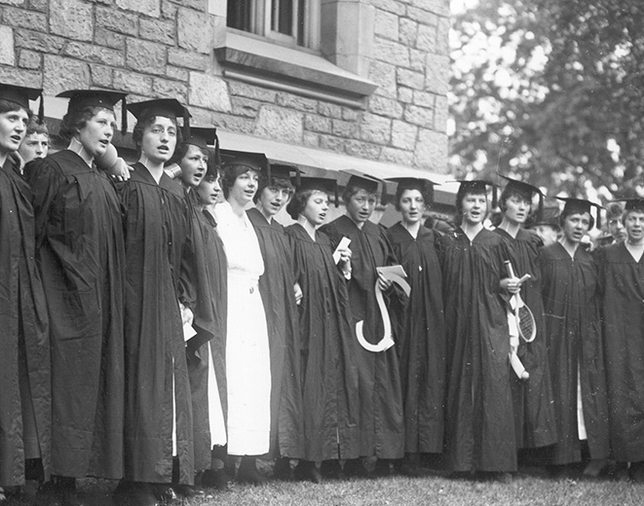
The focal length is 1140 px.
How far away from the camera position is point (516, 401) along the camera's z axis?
28.6 ft

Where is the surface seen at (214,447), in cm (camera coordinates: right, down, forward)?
(-68, 123, 717)

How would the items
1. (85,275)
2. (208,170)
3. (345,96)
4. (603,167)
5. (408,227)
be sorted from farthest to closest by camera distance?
1. (603,167)
2. (345,96)
3. (408,227)
4. (208,170)
5. (85,275)

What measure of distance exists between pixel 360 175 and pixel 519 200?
52.8 inches

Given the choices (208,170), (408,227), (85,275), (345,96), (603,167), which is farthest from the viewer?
(603,167)

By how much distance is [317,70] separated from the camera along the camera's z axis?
10.7 meters

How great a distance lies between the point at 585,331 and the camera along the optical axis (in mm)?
9010

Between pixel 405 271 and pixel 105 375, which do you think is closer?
pixel 105 375

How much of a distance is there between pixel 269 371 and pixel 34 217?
85.2 inches

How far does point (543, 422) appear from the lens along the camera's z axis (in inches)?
342

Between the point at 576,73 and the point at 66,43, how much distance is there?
15.7 metres

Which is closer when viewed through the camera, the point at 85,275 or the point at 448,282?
the point at 85,275

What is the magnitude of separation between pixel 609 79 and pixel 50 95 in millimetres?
13214

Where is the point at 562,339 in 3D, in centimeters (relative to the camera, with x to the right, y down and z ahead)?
(187, 67, 897)

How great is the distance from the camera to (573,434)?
29.0 ft

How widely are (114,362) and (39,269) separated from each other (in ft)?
2.10

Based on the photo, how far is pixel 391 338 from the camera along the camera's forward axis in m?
8.44

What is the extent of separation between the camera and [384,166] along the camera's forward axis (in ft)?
36.5

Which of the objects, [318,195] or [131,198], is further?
[318,195]

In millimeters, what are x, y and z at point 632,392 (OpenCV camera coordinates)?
(2385, 1076, 8861)

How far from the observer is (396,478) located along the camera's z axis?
817 cm

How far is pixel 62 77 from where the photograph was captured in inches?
340

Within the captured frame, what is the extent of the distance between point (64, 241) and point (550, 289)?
4.41 m
